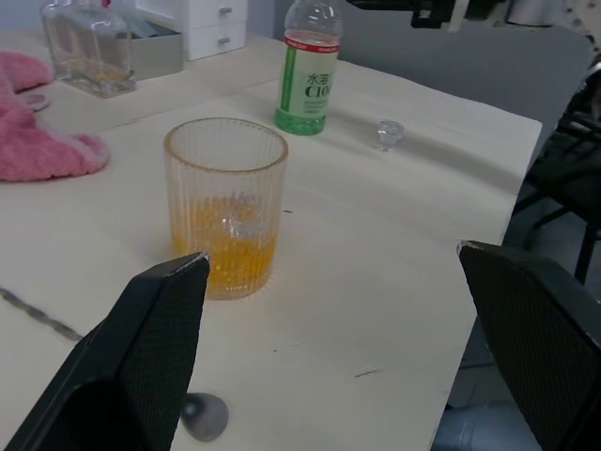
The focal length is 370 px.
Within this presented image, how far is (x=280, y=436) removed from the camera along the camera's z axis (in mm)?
175

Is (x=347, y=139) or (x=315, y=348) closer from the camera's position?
(x=315, y=348)

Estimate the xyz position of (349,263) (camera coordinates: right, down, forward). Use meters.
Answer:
(0.041, 0.030, 0.280)

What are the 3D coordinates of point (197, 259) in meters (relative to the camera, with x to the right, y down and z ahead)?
(-0.024, 0.009, 0.093)

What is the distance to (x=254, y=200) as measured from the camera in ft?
0.645

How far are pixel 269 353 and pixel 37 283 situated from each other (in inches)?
5.84

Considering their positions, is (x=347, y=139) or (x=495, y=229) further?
(x=347, y=139)

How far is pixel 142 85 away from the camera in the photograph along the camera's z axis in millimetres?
502

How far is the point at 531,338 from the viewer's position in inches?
2.81

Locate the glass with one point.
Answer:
(227,208)

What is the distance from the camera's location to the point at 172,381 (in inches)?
2.88

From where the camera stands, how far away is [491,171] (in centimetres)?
45.0

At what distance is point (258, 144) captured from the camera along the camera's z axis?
232mm

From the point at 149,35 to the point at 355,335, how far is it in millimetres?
525

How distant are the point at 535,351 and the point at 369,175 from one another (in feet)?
1.105

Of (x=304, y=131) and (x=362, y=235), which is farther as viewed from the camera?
(x=304, y=131)

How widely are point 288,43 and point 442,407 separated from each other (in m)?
0.371

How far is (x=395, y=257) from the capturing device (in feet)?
0.962
